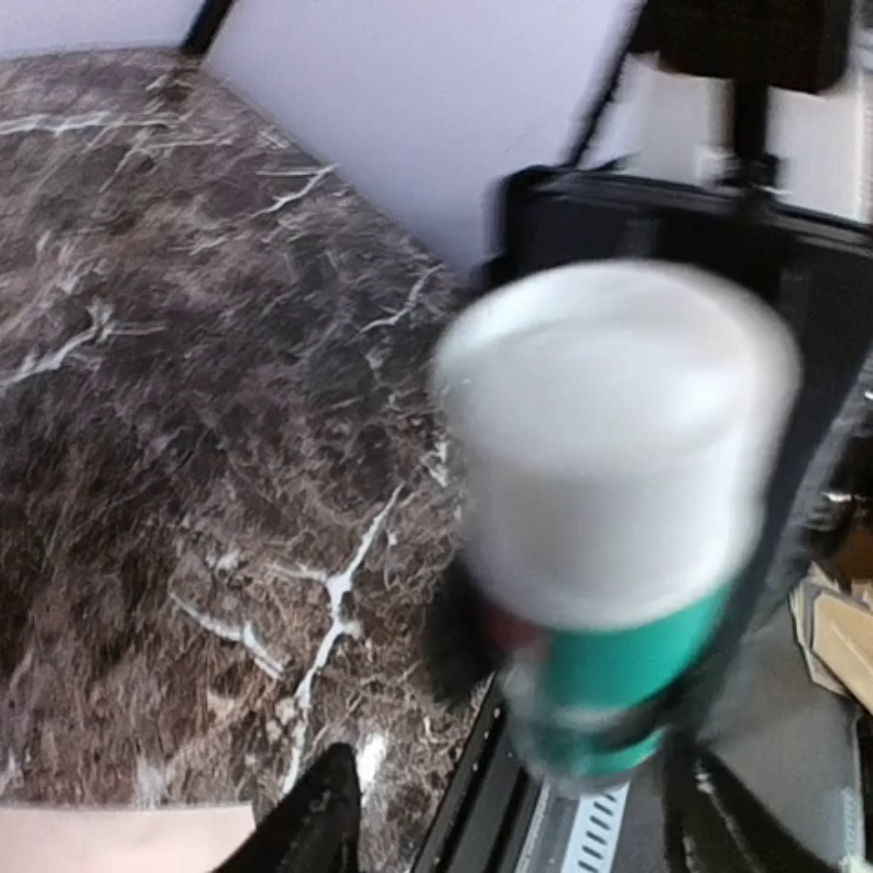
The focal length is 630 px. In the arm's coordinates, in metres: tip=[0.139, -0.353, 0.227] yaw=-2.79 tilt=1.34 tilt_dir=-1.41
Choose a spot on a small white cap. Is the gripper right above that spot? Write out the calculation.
Small white cap: pixel (615, 391)
Spot straight below the gripper: (205, 866)
Gap right in the picture: about -0.044 m (measured parallel to the ground, though from here the point appears right of the landing spot)
Gap up in the picture: about -0.005 m (measured parallel to the ground, though from here the point appears above the landing spot)
Picture right, in the arm's axes = (cos(yaw), sin(yaw)) = (cos(-2.79), sin(-2.79)) = (-0.939, -0.344)
Picture up, in the arm's axes = (-sin(yaw), cos(yaw)) = (0.344, -0.939)
Move = gap right * picture right + gap up * picture up = -0.044 * (-0.939, -0.344) + (-0.005) * (0.344, -0.939) = (0.040, 0.020) m
Target = tip + move = (0.139, -0.353) + (0.040, 0.020) = (0.179, -0.333) m
Distance to move = sqrt(0.040^2 + 0.020^2) = 0.045 m
Lined up (within 0.02 m)? 0.045 >= 0.02, so no
